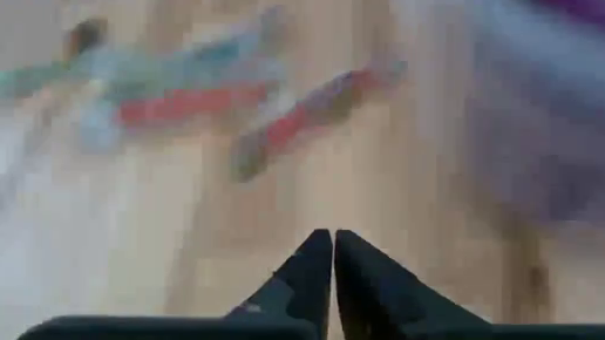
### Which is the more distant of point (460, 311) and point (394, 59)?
Point (394, 59).

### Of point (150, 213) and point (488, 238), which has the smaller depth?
Point (488, 238).

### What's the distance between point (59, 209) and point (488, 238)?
Approx. 20.0 centimeters.

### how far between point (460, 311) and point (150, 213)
Approx. 15.3 centimeters.

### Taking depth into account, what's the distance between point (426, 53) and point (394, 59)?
Approx. 1.9 centimeters.

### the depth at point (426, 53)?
Approx. 22.4 centimeters.

